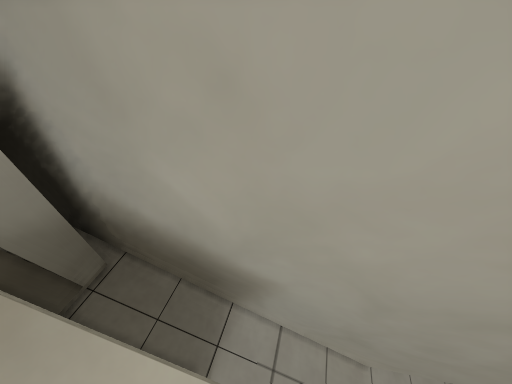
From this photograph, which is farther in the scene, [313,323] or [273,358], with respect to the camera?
[273,358]

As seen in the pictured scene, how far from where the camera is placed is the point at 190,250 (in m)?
0.824

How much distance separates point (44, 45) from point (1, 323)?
0.537 m

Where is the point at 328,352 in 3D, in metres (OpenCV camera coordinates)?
(0.563, 1.246, 1.407)

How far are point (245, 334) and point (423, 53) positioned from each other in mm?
1588

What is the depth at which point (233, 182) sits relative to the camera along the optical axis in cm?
41.0

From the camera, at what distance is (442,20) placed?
0.166 metres

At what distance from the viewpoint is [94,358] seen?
0.382m

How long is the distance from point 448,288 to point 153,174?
79.1 centimetres

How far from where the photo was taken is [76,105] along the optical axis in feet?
1.289

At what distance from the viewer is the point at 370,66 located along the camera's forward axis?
203 millimetres

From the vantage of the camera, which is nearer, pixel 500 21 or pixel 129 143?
pixel 500 21

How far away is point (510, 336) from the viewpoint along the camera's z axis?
0.499m

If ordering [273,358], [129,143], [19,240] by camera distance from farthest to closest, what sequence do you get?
1. [273,358]
2. [19,240]
3. [129,143]

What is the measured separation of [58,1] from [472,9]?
1.607ft

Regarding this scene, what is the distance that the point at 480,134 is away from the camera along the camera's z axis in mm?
214

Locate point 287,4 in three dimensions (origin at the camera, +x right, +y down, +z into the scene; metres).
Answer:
(0.033, -0.195, 0.189)

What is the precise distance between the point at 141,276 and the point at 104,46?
52.90 inches

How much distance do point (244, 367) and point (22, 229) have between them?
134.8cm

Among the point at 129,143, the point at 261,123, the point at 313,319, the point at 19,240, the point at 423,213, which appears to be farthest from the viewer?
the point at 313,319

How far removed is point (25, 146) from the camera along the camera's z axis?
1.992ft

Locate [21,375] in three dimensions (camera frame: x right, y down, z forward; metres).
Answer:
(-0.438, 0.343, 0.339)

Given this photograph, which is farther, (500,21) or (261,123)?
(261,123)
